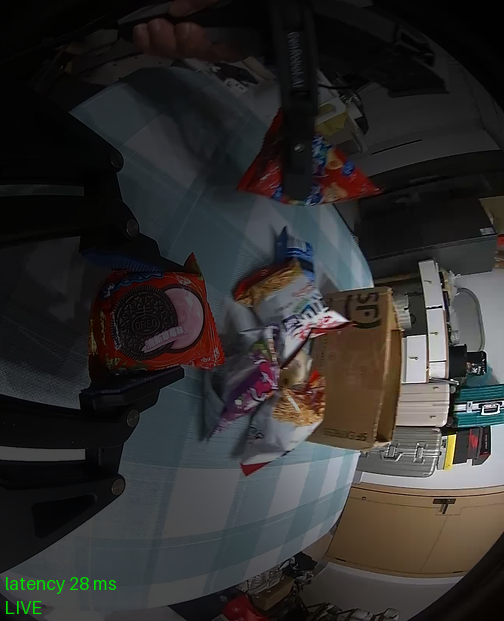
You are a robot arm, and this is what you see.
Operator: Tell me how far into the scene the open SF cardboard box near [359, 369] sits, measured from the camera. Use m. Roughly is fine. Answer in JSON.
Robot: {"estimate_m": 0.23}
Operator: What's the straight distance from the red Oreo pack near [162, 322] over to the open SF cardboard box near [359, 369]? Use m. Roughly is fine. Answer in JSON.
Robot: {"estimate_m": 0.22}
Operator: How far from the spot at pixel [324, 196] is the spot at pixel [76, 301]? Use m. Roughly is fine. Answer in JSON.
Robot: {"estimate_m": 0.17}
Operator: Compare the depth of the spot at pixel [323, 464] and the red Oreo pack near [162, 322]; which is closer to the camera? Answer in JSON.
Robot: {"estimate": "red Oreo pack near [162, 322]"}
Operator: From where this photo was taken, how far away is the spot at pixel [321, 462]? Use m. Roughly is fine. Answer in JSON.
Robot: {"estimate_m": 0.31}
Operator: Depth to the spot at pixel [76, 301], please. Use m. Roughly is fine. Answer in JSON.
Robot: {"estimate_m": 0.12}
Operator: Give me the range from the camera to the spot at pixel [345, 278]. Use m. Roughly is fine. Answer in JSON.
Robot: {"estimate_m": 0.43}
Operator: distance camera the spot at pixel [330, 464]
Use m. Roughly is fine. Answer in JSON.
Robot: {"estimate_m": 0.34}
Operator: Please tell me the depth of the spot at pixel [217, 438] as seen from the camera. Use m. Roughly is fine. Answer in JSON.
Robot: {"estimate_m": 0.19}
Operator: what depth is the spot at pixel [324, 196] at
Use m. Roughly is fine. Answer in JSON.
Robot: {"estimate_m": 0.14}
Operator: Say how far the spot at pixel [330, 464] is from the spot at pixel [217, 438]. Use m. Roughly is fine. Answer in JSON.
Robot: {"estimate_m": 0.28}
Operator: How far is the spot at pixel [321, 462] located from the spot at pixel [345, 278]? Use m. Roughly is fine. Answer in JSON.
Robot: {"estimate_m": 0.34}
